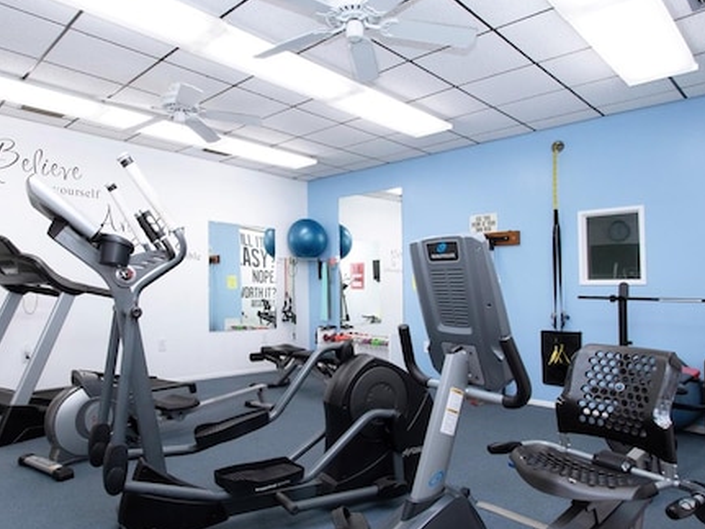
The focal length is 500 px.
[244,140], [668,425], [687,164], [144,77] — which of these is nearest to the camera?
[668,425]

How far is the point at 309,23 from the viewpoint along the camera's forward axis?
3.30 m

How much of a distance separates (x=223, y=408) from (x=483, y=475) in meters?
2.68

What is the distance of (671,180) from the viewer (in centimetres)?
474

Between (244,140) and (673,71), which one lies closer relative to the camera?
(673,71)

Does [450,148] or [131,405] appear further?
[450,148]

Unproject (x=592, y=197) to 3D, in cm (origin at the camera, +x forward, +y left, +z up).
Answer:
(516, -232, 64)

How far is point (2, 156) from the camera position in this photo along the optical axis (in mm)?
4754

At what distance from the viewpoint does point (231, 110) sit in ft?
15.6

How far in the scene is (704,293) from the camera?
14.9ft

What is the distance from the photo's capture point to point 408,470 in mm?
2812

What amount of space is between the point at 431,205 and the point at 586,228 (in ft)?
5.91

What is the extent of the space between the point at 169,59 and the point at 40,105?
1636 mm

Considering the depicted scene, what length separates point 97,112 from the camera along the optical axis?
4.68 m

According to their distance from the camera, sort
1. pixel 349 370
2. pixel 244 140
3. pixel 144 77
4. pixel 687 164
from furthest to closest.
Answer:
pixel 244 140 > pixel 687 164 > pixel 144 77 > pixel 349 370

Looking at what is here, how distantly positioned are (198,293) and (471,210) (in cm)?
349

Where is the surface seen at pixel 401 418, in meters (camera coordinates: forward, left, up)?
(2.77, -0.26, -0.85)

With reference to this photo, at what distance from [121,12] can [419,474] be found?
9.98ft

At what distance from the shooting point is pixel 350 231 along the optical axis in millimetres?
8409

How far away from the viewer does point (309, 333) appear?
24.8 feet

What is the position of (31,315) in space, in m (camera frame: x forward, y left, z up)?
(4.83, 3.25, -0.51)

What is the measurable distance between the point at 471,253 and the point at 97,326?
499cm

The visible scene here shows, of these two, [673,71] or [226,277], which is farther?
[226,277]
